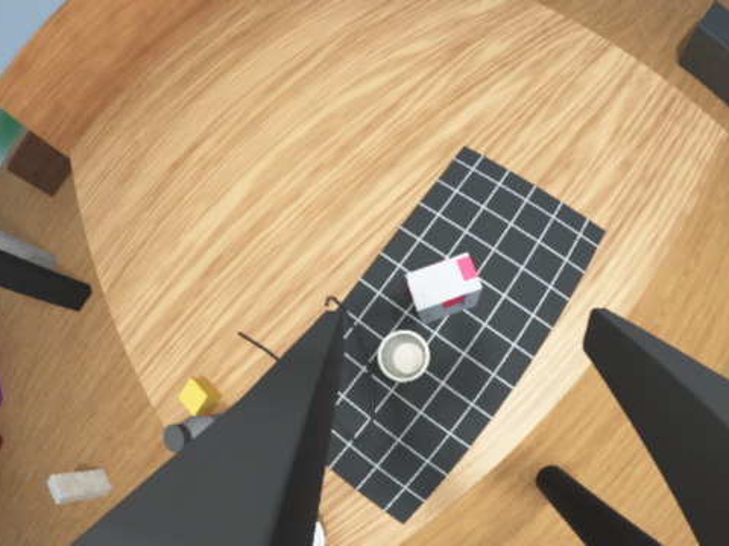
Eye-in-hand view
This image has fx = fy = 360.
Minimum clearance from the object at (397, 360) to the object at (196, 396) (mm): 225
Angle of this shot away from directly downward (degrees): 21
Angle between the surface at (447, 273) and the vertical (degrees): 90
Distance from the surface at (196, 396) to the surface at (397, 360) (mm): 255
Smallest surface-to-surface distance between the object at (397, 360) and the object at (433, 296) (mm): 17
